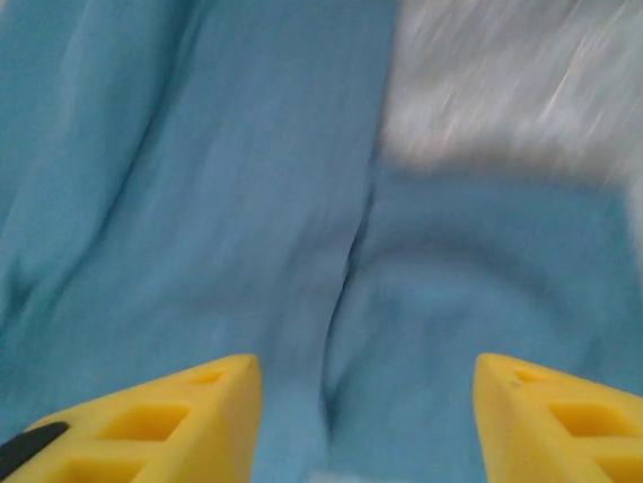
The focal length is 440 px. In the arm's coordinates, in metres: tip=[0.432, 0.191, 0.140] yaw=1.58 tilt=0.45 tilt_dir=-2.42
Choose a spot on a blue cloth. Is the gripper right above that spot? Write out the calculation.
Blue cloth: at (201, 209)
Where the gripper would land: (442, 254)
Offset right in the image ≈ -0.129 m
Offset up in the image ≈ 0.017 m
Image right, in the arm's axes = (cos(yaw), sin(yaw)) = (cos(1.58), sin(1.58)) = (-0.009, 1.000)
Image up, in the arm's axes = (-sin(yaw), cos(yaw)) = (-1.000, -0.009)
Move = offset right · image right + offset up · image up = -0.129 · (-0.009, 1.000) + 0.017 · (-1.000, -0.009) = (-0.016, -0.129) m
Target = tip + move = (0.432, 0.191) + (-0.016, -0.129) = (0.416, 0.062) m
Distance to move = √((-0.016)² + (-0.129)²) = 0.130 m
Lined up (within 0.02 m)? 0.130 ≥ 0.02, so no
